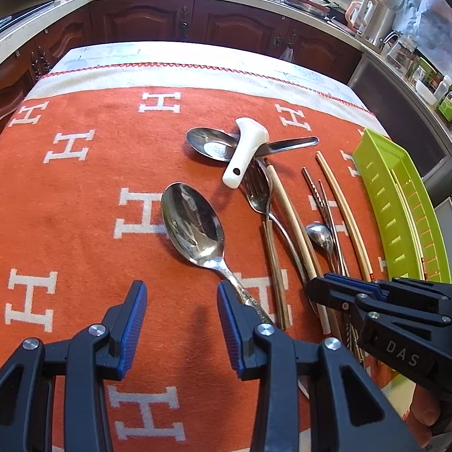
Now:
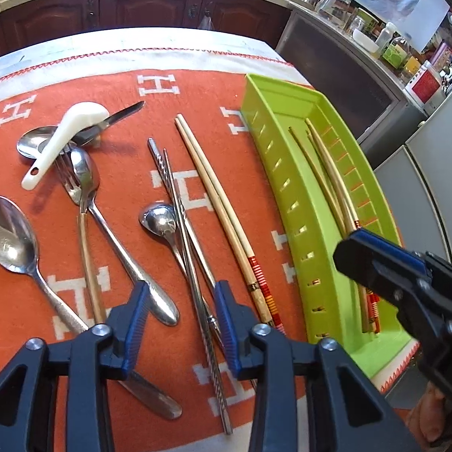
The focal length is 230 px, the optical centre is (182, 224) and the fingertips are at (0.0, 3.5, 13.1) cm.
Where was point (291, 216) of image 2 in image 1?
[394, 246]
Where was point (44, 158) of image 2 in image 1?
[242, 162]
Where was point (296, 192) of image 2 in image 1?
[400, 230]
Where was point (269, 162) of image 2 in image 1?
[377, 203]
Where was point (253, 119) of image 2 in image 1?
[366, 166]
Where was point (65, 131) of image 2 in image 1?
[252, 143]
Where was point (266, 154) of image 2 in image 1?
[375, 197]
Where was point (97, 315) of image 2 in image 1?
[281, 310]
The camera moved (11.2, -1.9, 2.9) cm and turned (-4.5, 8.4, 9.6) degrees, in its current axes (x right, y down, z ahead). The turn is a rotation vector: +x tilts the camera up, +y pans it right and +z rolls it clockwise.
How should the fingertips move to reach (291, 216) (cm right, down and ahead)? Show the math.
Match in image 1: (394, 246)
Lens distortion: too large to triangulate
Depth ≈ 16.9 cm
Right of the camera ≈ 8.7 cm
Down from the camera ≈ -0.6 cm
From the fingertips = (right, down, depth) - fingertips = (8.7, -0.6, 16.9) - (0.0, 3.5, 13.1) = (8.7, -4.1, 3.8) cm
Between the fingers? no
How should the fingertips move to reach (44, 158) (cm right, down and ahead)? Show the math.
Match in image 1: (242, 162)
Lens distortion: too large to triangulate
Depth ≈ 14.2 cm
Right of the camera ≈ -10.1 cm
Down from the camera ≈ -4.8 cm
From the fingertips = (right, down, depth) - fingertips = (-10.1, -4.8, 14.2) - (0.0, 3.5, 13.1) = (-10.1, -8.3, 1.1) cm
Between the fingers? no
